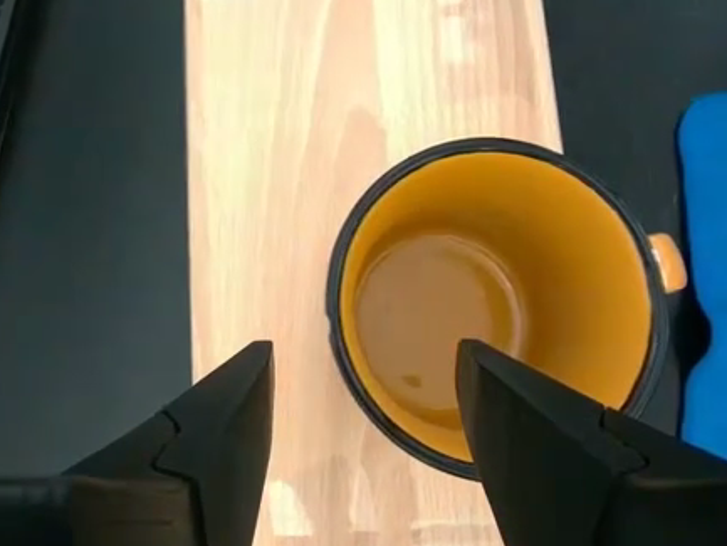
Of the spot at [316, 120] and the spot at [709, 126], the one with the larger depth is the spot at [709, 126].
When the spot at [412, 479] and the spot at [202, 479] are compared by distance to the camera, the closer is the spot at [202, 479].
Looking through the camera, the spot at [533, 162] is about 175 millimetres away.
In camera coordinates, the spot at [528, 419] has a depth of 79 millimetres.
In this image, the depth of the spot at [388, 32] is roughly 298 millimetres.
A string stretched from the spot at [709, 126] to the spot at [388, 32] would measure 195 millimetres.
